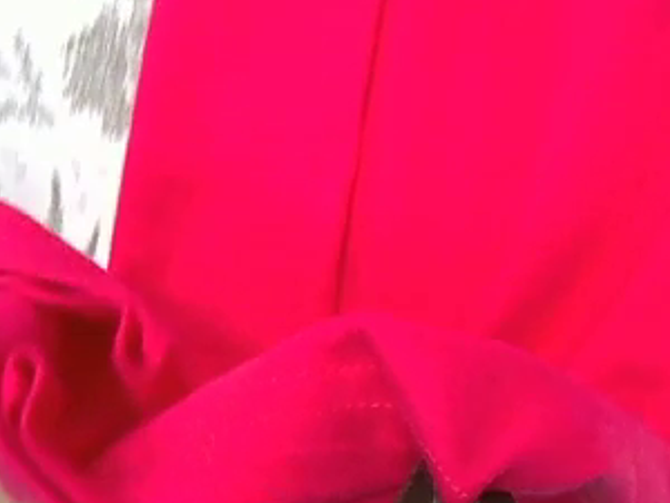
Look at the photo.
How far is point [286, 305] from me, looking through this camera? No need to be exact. 285 mm.
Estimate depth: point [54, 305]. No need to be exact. 201 mm.
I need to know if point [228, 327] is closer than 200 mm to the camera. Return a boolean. False
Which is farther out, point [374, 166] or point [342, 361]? Point [374, 166].
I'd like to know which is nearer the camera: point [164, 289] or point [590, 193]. Point [590, 193].
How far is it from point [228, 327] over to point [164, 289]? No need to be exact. 28 mm.
